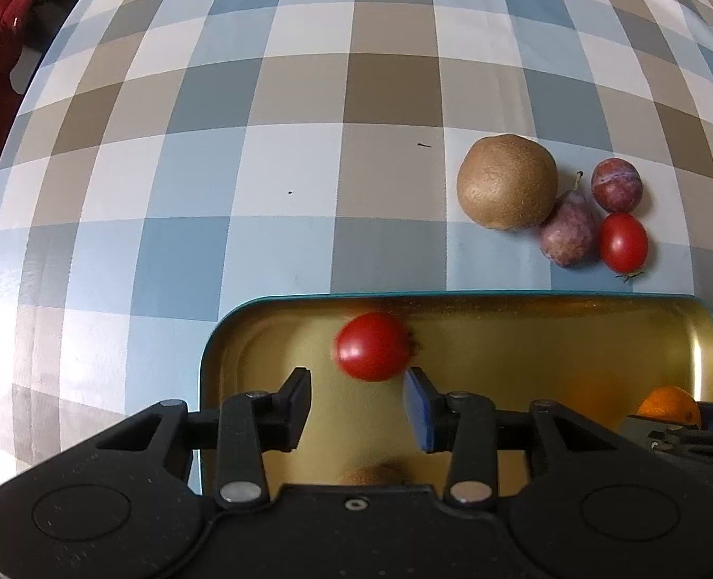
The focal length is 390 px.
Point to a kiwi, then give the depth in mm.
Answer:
(507, 181), 177 mm

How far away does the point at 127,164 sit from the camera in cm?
23.9

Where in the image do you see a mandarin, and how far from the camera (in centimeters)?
[669,405], 14.1 centimeters

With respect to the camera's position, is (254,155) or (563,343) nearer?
(563,343)

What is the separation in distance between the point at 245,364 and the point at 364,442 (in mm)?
78

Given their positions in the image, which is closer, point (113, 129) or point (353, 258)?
point (353, 258)

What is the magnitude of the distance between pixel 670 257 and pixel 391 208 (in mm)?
203

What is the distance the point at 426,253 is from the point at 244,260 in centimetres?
10.5

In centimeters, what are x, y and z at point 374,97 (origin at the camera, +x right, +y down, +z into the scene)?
(1.2, -12.7, 23.7)

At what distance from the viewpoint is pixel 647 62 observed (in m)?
0.237

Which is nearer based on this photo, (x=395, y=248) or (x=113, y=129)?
(x=395, y=248)

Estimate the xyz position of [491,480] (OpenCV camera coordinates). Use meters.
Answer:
(0.025, 0.035, 0.062)

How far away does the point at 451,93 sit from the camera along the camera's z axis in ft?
0.771

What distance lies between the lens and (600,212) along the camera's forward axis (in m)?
0.214

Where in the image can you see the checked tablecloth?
(303, 128)

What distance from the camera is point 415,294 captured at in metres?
0.184

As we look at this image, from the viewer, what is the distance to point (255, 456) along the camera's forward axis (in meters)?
0.072

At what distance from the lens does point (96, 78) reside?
0.852 feet

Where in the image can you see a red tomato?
[372,346]

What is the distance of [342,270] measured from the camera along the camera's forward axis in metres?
0.218

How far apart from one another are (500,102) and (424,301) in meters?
0.154
